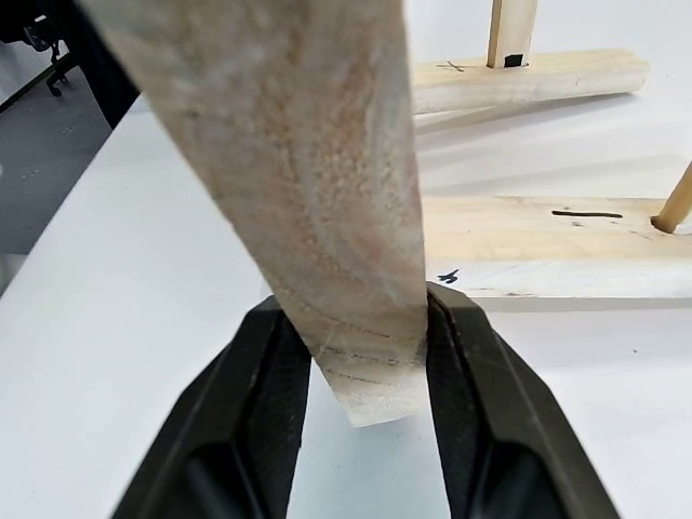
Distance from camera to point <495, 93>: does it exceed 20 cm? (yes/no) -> Yes
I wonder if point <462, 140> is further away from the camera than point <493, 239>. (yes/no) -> Yes
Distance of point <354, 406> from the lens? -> It's about 10.0 cm away.
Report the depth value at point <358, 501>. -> Point <358, 501> sits about 10.1 cm away.
